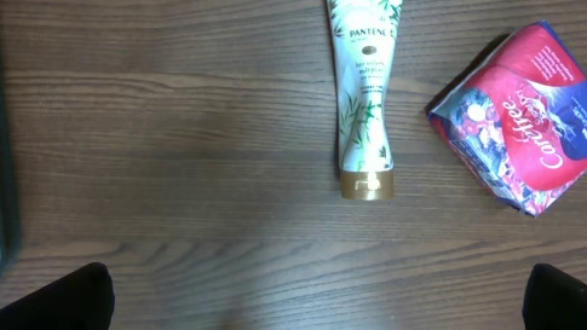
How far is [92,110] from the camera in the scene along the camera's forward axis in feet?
1.211

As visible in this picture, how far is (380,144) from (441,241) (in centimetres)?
13.8

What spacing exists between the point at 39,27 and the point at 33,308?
1.203 feet

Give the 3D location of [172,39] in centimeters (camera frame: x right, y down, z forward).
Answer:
(-11.1, -11.6, 36.1)

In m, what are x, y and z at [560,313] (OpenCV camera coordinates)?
(0.054, 0.030, 0.078)

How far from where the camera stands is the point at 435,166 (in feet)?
1.265

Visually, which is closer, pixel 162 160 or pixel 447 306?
pixel 162 160

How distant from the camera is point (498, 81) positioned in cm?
32.0

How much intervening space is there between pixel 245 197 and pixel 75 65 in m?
0.197

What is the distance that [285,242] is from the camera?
15.49 inches

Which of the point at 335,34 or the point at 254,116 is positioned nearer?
the point at 335,34

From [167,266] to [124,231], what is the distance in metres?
0.054

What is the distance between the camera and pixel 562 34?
369 millimetres

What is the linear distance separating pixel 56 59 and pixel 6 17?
0.180 feet

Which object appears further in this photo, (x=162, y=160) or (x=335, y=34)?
(x=162, y=160)

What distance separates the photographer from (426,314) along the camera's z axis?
0.410m

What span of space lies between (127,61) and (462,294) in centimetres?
40.5

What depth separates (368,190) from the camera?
34.1 centimetres

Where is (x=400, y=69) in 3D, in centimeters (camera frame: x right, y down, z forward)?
(10.3, -9.2, 37.0)

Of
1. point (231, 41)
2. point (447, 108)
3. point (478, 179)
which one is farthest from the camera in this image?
point (478, 179)

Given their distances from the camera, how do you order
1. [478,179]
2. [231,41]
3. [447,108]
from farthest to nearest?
1. [478,179]
2. [231,41]
3. [447,108]

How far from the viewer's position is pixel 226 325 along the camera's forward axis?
405 millimetres

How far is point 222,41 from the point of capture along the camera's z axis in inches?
14.27
